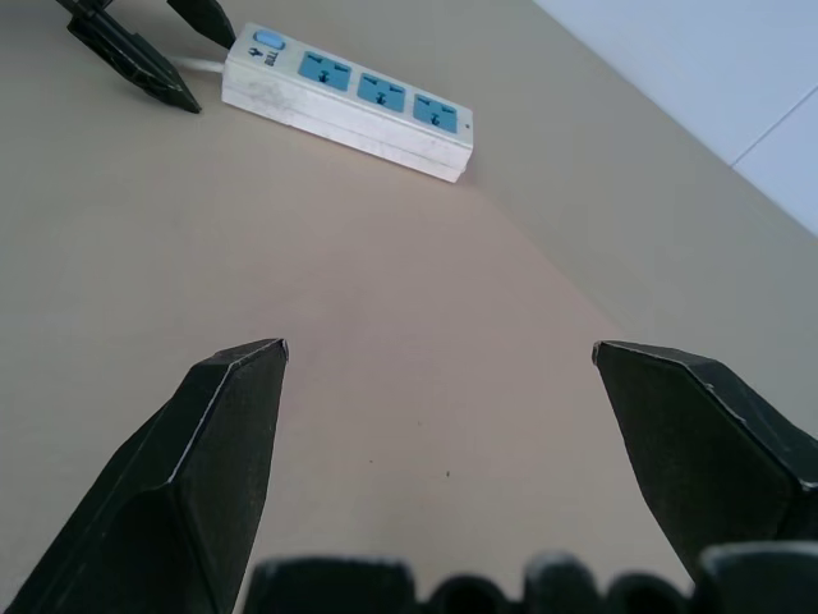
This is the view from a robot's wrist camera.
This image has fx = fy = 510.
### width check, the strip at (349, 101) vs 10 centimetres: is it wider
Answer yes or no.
no

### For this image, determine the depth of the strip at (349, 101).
32.5 centimetres

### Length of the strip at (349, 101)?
16.7 centimetres

